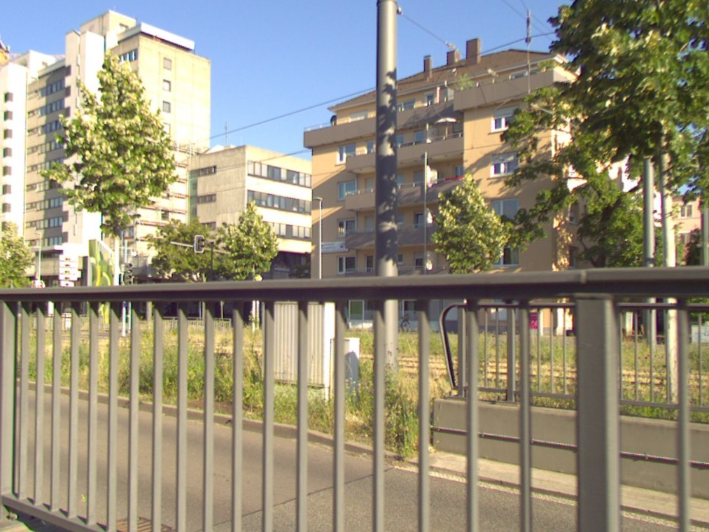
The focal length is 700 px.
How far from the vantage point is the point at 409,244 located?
47684 mm

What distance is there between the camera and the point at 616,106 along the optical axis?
770 centimetres

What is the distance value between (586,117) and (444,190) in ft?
125

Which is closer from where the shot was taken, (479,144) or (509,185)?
(509,185)

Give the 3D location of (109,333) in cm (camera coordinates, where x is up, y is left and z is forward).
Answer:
(-130, 488, 1348)

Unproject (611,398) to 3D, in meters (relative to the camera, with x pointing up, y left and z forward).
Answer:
(-1.18, -2.32, 6.62)

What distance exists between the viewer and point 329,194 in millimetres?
53956

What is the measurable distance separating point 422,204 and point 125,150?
116ft

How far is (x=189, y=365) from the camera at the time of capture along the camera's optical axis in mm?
9831

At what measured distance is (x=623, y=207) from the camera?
1494 inches

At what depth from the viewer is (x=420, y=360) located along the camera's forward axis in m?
19.6

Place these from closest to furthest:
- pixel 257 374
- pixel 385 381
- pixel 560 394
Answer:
1. pixel 560 394
2. pixel 385 381
3. pixel 257 374

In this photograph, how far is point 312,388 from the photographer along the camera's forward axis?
906cm

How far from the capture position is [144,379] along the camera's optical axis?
1003 cm

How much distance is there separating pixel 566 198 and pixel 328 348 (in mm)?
31706

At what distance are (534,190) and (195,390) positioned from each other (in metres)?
35.6

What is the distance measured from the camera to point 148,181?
46.3 ft

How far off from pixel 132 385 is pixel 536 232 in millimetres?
29528

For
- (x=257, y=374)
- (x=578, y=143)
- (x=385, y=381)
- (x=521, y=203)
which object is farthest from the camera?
(x=521, y=203)

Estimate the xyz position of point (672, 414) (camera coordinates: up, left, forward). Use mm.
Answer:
(-1410, -3063, 7083)

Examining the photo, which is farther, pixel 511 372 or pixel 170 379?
pixel 511 372

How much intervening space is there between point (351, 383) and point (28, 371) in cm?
656

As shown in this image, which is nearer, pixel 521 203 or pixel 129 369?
pixel 129 369
